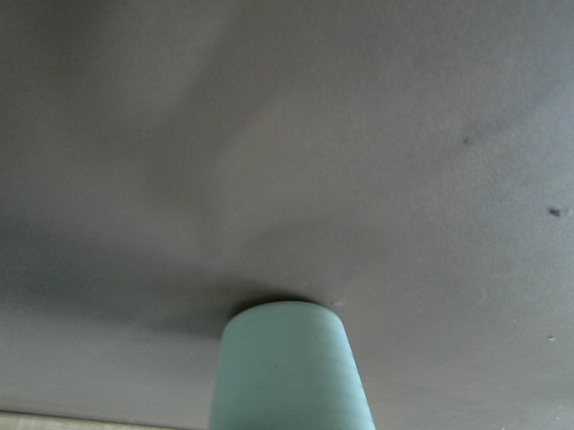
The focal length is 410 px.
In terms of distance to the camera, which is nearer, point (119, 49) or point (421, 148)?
point (119, 49)

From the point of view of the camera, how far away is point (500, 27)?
0.091 metres

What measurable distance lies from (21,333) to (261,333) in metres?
0.116

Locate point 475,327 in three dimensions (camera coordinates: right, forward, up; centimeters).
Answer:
(10.1, 22.3, -6.1)

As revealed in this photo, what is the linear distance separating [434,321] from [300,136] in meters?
0.145

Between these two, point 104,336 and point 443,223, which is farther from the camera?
point 104,336

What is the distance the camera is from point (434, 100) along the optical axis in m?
0.106

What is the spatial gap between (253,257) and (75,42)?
0.304 feet

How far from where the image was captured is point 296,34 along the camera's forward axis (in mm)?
90

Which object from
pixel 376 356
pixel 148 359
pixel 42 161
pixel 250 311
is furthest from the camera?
pixel 376 356

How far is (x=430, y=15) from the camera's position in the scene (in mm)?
88

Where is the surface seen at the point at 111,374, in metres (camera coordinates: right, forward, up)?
(-0.103, 0.241, -0.094)

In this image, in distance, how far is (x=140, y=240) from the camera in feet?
0.472

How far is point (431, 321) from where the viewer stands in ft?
0.698

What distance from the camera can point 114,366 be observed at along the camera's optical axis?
23.2 centimetres

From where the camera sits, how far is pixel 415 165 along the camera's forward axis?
0.405ft

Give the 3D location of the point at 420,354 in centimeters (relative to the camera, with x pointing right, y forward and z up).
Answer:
(7.9, 24.9, -8.4)

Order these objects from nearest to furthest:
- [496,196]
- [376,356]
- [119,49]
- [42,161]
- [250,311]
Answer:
1. [119,49]
2. [42,161]
3. [496,196]
4. [250,311]
5. [376,356]

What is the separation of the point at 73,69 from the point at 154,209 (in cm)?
5.0

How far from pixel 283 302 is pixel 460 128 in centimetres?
10.5

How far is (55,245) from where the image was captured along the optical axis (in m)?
0.143

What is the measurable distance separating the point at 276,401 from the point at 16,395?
0.206 meters

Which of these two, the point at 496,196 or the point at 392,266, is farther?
the point at 392,266
